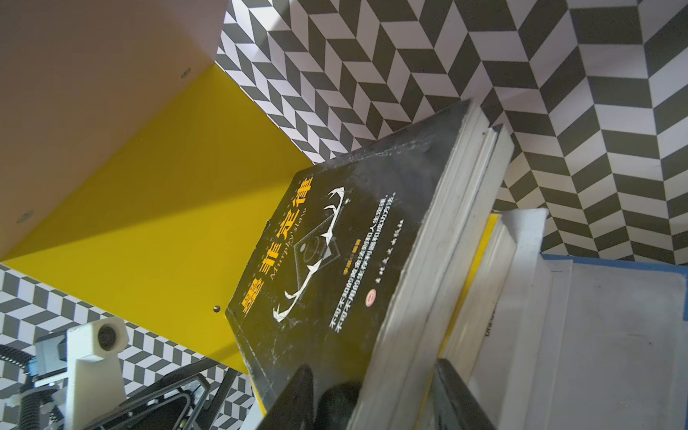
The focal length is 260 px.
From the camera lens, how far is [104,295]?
0.20 meters

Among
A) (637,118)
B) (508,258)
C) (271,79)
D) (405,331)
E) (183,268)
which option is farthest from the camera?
(271,79)

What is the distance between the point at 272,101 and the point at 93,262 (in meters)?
0.24

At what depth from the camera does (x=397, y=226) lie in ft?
0.36

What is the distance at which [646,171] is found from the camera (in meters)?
0.19

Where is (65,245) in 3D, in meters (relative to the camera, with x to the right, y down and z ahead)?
(-0.206, 0.021, 0.192)

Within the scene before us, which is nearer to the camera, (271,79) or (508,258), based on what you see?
(508,258)

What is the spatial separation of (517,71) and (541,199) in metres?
0.13

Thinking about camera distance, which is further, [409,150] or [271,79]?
[271,79]

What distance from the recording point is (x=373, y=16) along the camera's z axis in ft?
0.67

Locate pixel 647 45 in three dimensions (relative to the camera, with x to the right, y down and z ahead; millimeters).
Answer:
(159, -83, 141)

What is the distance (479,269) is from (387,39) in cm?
18.2

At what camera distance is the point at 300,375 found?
0.284 ft

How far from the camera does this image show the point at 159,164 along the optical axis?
0.769ft

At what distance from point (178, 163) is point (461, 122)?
24.4 cm

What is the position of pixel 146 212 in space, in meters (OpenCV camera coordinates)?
(-0.170, -0.002, 0.225)

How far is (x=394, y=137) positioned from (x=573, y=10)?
0.11 metres

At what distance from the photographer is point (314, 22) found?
23.9cm

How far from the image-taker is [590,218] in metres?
0.24

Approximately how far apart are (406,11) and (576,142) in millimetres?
154

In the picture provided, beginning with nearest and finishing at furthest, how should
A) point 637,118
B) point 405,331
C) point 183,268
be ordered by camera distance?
point 405,331
point 637,118
point 183,268

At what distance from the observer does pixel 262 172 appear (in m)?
0.30

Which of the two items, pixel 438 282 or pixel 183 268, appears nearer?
pixel 438 282
